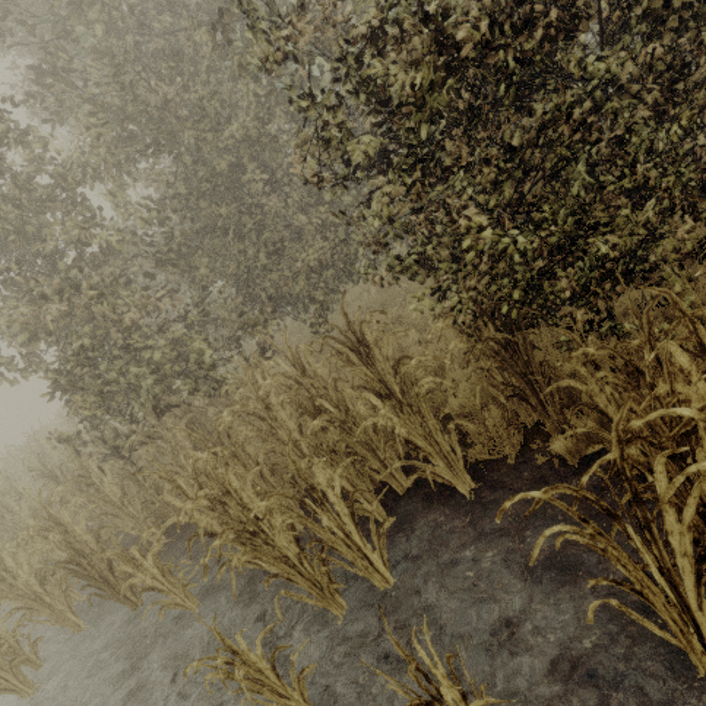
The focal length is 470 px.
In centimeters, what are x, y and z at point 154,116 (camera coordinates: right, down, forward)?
(-299, -359, 743)

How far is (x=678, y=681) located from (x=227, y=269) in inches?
330

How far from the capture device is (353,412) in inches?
186

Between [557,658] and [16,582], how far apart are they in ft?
23.2

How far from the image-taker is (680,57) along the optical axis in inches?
145

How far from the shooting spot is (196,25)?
268 inches

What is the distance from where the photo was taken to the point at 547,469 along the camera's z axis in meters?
4.03

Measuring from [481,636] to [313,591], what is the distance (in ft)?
4.79

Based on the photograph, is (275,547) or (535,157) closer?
(535,157)

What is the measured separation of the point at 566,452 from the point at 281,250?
21.4 ft

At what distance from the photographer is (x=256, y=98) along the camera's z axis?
7.84m

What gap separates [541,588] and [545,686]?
631mm

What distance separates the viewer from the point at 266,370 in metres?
6.72

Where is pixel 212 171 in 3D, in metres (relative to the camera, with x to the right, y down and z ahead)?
(-2.30, -3.00, 8.02)

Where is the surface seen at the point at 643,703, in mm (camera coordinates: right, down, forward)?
(1560, 1879, 2357)

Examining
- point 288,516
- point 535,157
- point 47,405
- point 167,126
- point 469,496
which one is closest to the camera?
point 535,157

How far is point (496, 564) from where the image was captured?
142 inches

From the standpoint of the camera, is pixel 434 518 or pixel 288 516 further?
pixel 434 518

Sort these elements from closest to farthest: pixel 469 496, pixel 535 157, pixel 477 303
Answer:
1. pixel 535 157
2. pixel 477 303
3. pixel 469 496

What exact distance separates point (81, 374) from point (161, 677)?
4165mm

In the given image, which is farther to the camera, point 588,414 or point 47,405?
point 47,405

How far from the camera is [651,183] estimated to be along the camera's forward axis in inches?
126

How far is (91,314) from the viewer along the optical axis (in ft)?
24.3
